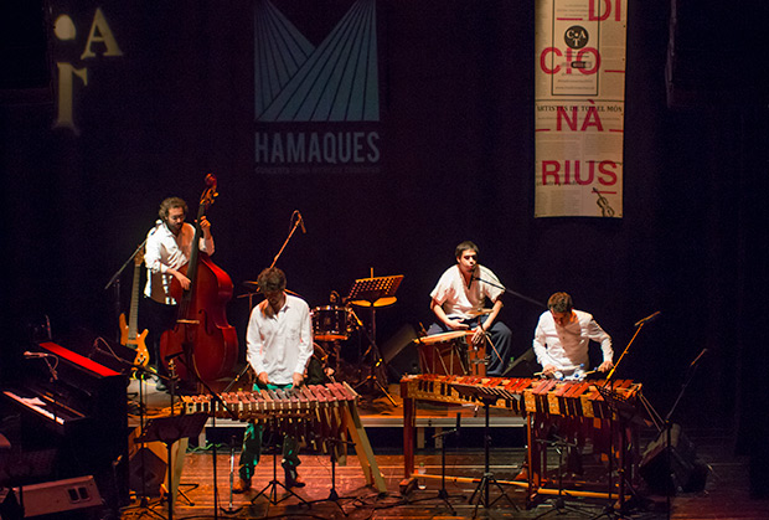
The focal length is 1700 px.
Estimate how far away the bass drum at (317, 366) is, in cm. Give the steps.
Opposite edges: (316, 343), (307, 384)
Physical size ≈ 36.2 cm
Size in the image = √((316 - 307)² + (384 - 343)²) = 42 px
Depth = focal length · physical size / size in the image = 1700 · 36.2 / 42 = 1465.2 cm
